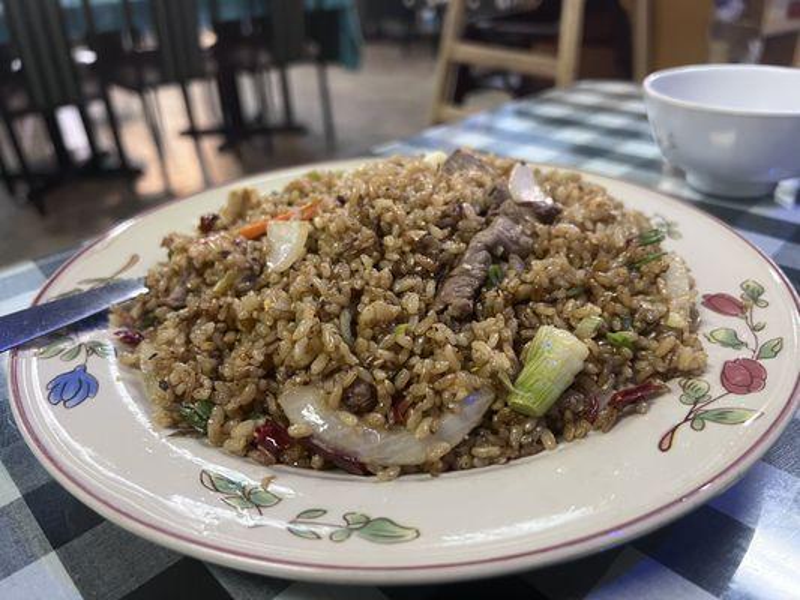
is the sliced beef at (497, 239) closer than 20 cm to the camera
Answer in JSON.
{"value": false}
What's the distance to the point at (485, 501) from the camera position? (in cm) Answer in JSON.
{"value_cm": 29.0}
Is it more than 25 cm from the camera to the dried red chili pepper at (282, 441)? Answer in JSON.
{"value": true}
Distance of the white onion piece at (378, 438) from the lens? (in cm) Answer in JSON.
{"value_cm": 32.2}
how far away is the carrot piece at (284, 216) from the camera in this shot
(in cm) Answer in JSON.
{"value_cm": 39.9}
